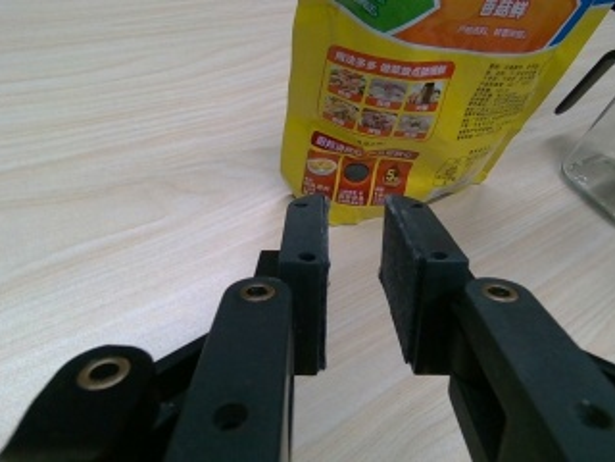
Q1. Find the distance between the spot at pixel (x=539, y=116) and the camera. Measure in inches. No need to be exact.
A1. 13 in.

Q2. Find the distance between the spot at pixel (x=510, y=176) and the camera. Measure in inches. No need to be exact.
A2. 11 in.

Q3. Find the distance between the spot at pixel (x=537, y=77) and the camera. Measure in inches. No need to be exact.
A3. 7 in.

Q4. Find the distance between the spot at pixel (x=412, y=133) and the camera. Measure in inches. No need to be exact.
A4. 7 in.

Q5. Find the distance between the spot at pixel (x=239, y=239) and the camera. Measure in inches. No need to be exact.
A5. 8 in.

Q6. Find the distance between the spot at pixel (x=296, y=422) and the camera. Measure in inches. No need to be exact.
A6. 6 in.

